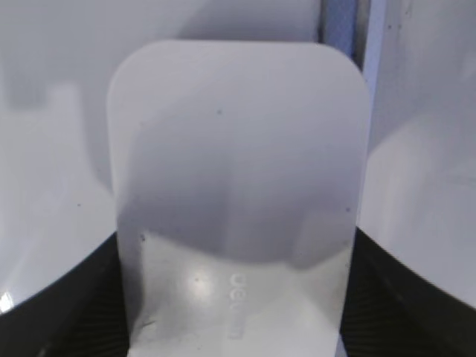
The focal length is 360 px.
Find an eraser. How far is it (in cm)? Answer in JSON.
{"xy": [239, 148], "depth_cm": 9.1}
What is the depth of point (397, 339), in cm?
7.2
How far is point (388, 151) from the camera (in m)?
0.14
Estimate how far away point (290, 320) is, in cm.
10.5
